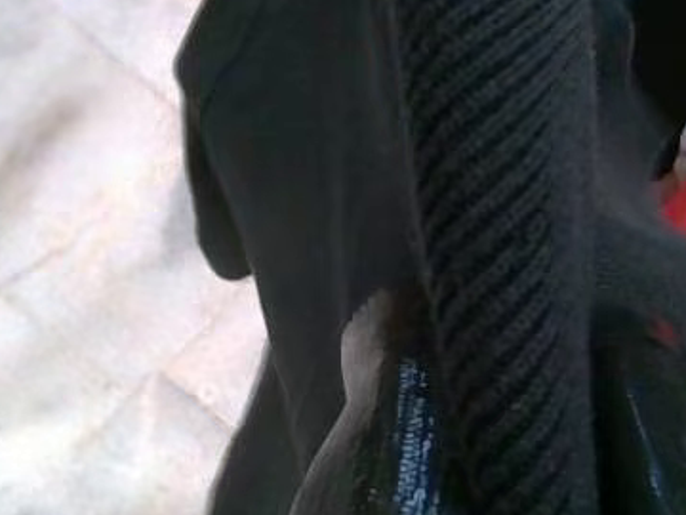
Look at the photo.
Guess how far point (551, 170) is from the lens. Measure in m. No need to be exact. 0.06
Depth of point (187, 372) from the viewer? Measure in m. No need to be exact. 0.84
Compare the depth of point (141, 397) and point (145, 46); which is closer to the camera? point (141, 397)
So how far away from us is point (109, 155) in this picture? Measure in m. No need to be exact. 0.97
